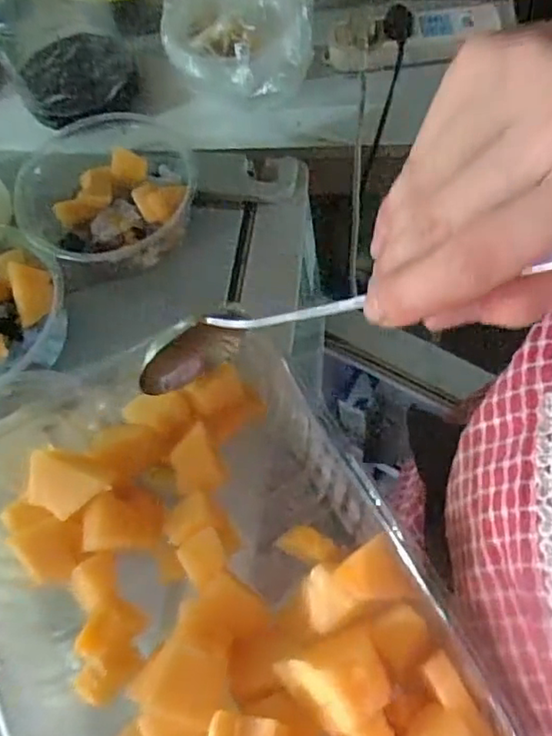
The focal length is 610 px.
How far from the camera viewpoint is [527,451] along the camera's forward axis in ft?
0.802

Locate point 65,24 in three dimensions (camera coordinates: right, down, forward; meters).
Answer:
(-0.233, -0.385, 0.692)

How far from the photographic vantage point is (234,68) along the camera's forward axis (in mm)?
583

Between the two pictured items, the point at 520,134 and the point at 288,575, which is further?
the point at 288,575

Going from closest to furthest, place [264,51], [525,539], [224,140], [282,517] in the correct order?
1. [525,539]
2. [282,517]
3. [264,51]
4. [224,140]

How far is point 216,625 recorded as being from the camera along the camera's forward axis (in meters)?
0.271

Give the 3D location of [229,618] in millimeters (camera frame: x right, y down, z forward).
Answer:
(-19, 109, 275)

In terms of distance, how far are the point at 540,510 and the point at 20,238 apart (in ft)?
1.313

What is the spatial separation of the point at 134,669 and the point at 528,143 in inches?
10.63

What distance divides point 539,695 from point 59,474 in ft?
0.747

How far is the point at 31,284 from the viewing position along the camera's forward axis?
0.455 meters

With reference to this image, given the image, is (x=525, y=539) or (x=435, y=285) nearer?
(x=435, y=285)

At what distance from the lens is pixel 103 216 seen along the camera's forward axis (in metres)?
0.473

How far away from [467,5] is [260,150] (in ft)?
0.968

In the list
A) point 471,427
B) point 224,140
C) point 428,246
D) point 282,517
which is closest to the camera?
point 428,246

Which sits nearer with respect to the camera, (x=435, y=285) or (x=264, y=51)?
(x=435, y=285)

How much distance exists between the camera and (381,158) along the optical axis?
0.641m

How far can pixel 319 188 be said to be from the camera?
2.226 ft

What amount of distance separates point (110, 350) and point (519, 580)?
1.187ft

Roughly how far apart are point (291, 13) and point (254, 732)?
0.586 m

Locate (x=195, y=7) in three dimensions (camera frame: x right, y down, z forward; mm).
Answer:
(-76, -349, 586)

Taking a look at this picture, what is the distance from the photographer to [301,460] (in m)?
0.330

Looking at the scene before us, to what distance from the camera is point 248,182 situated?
0.512 m
